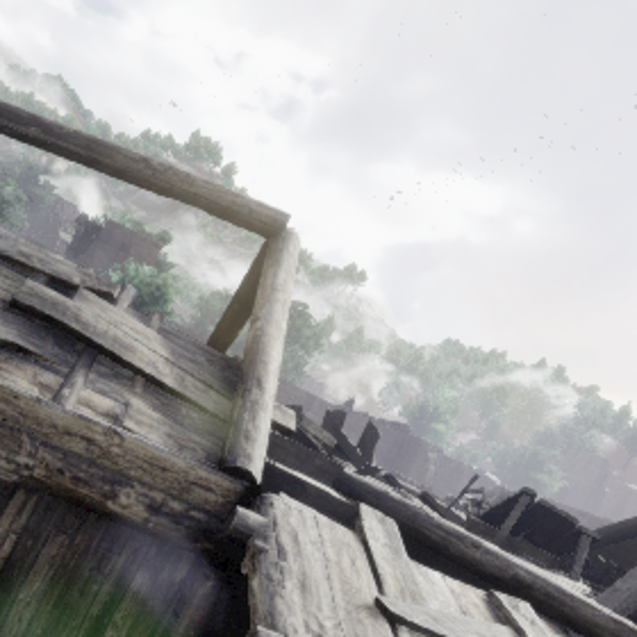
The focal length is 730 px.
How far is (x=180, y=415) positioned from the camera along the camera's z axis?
7.63 meters

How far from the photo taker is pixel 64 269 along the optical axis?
8.42 meters

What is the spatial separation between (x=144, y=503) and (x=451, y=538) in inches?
169

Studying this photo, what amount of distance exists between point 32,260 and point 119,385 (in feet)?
6.46

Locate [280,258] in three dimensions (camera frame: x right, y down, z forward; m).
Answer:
(-0.57, -0.77, 10.61)

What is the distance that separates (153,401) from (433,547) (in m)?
4.20

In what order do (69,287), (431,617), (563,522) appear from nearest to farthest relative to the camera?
(431,617) → (69,287) → (563,522)

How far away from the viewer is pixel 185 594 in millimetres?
6814

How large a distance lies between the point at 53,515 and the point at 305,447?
7719 millimetres

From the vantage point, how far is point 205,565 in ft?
22.4

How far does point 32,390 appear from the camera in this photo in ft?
22.2

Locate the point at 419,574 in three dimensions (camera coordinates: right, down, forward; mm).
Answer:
(1018, 2562, 7183)

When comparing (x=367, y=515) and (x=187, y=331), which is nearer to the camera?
(x=367, y=515)

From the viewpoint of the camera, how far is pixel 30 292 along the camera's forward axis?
298 inches

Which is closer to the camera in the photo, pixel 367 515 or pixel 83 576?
pixel 83 576

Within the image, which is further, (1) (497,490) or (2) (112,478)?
(1) (497,490)

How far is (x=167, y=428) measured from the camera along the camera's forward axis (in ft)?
23.7

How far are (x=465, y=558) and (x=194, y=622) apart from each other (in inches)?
147

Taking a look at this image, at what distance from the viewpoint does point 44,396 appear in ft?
22.2

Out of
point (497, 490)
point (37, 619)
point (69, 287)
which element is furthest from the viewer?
point (497, 490)

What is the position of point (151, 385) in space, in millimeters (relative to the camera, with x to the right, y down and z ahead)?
(-1811, 727, 7766)

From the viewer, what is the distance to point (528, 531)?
14171mm

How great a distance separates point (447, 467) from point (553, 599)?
4525cm
